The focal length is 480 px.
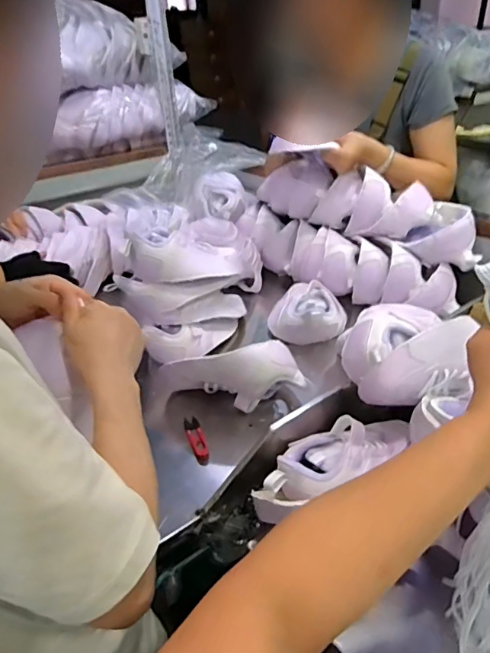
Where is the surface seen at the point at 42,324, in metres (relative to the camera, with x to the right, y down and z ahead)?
(-0.222, 0.000, 0.541)

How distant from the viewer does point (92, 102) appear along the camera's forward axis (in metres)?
1.601

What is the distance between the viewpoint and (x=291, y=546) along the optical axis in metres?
0.296

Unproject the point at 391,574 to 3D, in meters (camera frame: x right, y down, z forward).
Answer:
(0.099, 0.167, 0.300)

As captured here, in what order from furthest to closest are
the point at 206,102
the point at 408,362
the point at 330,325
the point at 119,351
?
the point at 206,102, the point at 330,325, the point at 408,362, the point at 119,351

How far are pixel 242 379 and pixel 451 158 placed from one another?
0.736m

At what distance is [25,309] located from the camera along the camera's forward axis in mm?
537

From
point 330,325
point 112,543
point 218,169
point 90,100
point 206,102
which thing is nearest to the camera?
point 112,543

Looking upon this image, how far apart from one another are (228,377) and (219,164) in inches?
34.50

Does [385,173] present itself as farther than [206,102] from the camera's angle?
No

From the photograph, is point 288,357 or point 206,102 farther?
point 206,102

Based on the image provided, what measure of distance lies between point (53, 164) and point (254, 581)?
1610 millimetres

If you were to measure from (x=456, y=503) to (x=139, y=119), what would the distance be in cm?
166.5

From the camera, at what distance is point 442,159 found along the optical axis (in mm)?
1080

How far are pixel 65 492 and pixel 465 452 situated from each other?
0.268 m

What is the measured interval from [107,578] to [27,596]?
0.051m

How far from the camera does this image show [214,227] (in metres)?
1.050

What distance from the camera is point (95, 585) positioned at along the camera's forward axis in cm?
31.6

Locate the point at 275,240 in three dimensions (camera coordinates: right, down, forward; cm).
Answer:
(7.4, -20.0, 116.3)

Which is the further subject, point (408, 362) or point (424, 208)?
point (424, 208)

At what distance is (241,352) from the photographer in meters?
0.713

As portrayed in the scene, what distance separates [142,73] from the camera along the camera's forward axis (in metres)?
1.733

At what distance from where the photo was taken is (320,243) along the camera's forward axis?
105.5cm
